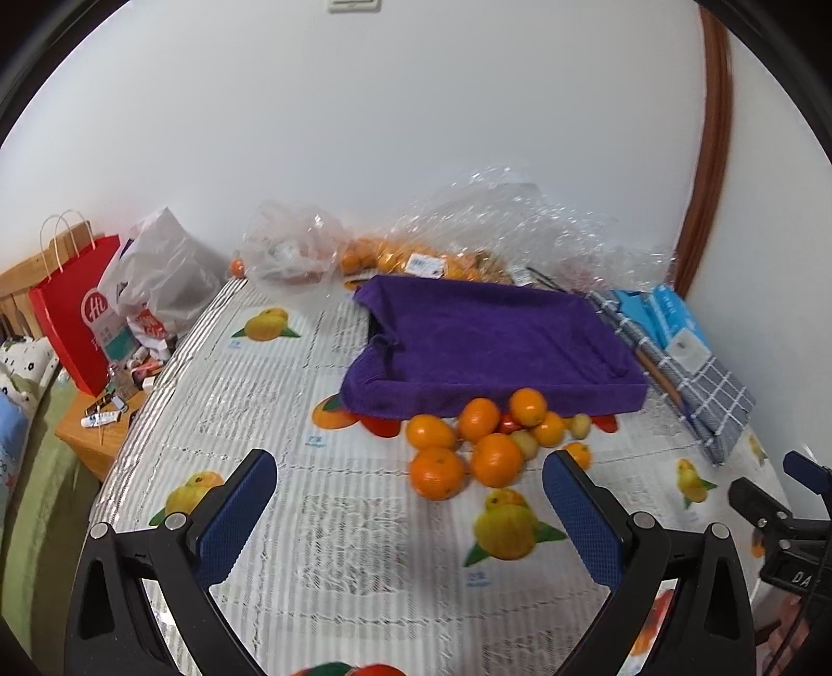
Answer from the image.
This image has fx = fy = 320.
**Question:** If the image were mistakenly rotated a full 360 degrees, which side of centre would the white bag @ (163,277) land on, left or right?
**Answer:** left

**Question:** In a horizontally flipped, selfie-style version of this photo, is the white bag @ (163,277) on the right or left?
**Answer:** right

